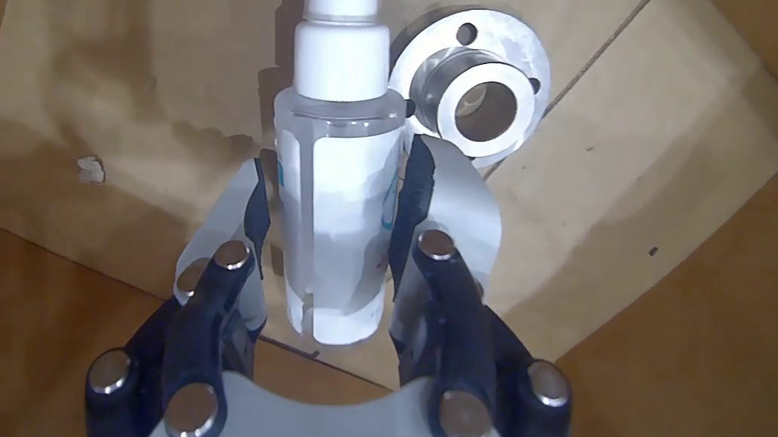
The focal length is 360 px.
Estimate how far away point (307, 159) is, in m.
0.096
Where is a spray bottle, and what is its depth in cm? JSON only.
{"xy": [338, 118], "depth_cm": 9.1}
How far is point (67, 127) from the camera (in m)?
0.127
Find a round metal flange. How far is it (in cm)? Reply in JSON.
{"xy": [475, 74], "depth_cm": 10.3}
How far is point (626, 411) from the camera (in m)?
0.148
